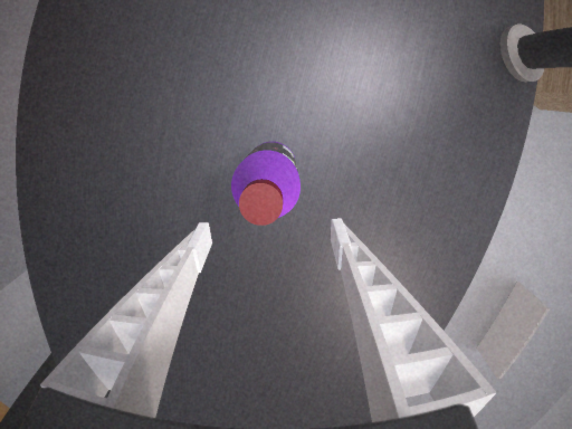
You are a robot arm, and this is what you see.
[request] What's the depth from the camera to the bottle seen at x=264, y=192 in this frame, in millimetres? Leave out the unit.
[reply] 192
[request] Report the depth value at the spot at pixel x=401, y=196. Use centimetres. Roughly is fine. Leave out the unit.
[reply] 36
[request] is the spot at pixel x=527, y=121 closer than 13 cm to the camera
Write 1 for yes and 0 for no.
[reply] 0
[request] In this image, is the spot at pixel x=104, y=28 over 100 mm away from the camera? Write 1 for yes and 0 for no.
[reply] 1
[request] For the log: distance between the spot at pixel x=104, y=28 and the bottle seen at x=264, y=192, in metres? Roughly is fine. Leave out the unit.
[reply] 0.35
